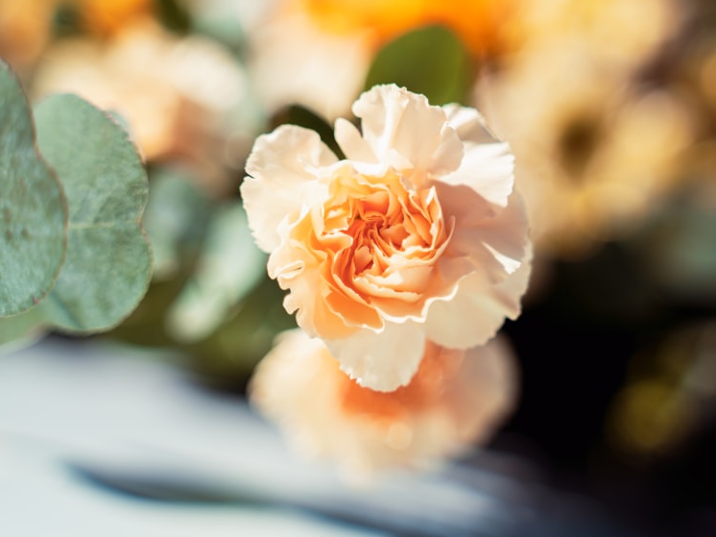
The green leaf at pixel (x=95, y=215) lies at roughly 25 cm from the camera.
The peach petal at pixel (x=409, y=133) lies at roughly 24 cm from the camera.
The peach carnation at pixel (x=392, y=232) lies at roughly 24 cm from the camera.
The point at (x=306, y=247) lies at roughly 24 cm from the camera.
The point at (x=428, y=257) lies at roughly 24 cm from the camera.
